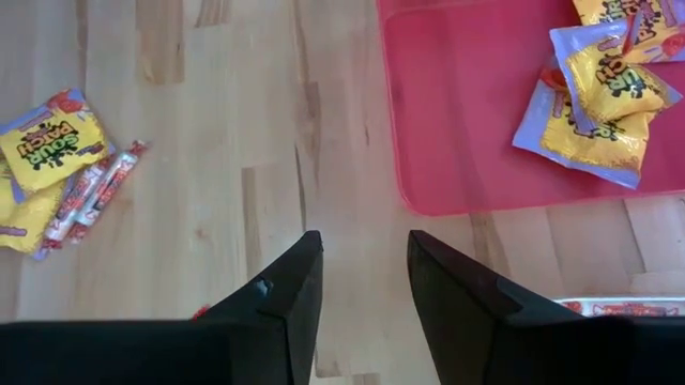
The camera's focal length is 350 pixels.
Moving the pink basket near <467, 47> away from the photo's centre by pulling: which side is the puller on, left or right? right
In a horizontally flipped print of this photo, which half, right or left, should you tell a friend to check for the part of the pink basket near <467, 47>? left
